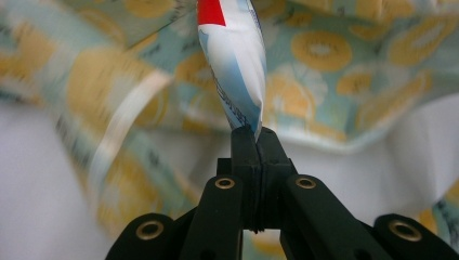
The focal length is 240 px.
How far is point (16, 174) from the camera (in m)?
0.145
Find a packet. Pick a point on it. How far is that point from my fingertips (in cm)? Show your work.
Where the fingertips would meet: at (249, 145), depth ≈ 11.4 cm
Packet: at (233, 60), depth ≈ 9.5 cm
Ahead = object depth - fingertip depth = 9.5 - 11.4 = -1.9 cm
Right of the fingertips ≈ -0.8 cm
Down from the fingertips ≈ -3.6 cm
Straight-line distance = sqrt(ahead^2 + right^2 + down^2) = sqrt((-1.9)^2 + (-0.8)^2 + (-3.6)^2) = 4.1 cm
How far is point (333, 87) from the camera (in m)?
0.170
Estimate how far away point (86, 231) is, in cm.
13.0
